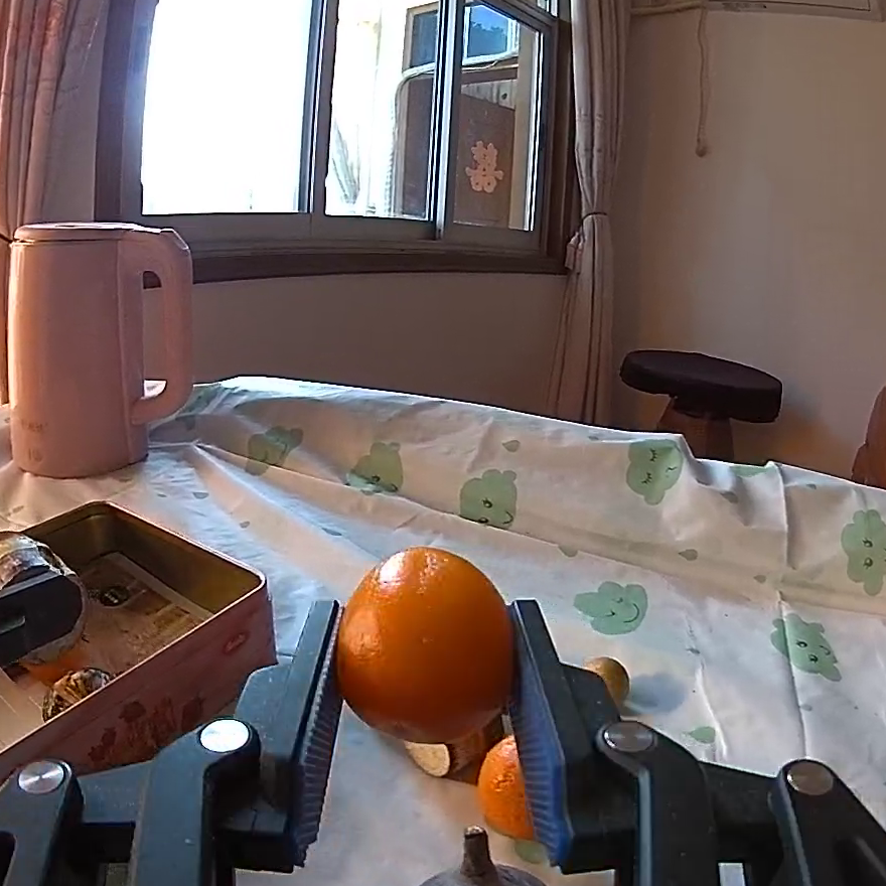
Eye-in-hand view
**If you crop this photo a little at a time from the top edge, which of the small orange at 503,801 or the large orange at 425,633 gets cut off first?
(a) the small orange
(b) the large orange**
b

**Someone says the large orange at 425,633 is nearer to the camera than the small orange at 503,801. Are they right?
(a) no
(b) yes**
b

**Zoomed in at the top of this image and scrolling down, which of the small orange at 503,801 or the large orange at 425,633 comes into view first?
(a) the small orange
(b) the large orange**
b

